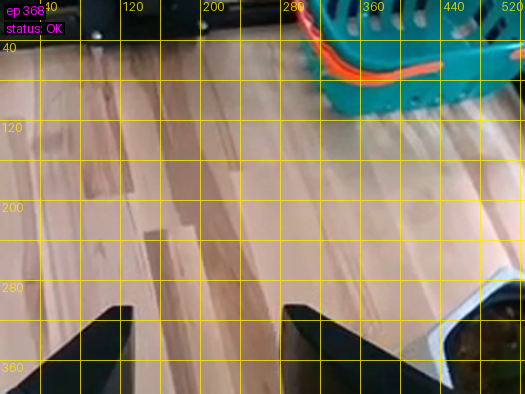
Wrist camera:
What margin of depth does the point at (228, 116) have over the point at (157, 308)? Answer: The gap is 12 cm.
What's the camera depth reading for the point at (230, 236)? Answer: 55 cm or so.
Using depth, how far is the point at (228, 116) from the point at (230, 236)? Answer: My estimate is 13 cm.
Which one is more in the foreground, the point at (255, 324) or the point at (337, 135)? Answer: The point at (255, 324) sits closer.
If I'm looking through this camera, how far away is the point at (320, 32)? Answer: Approximately 58 cm.
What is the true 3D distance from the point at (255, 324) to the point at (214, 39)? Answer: Estimated: 31 cm.
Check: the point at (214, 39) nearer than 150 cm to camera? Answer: yes
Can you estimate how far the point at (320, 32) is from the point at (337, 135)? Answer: ~10 cm
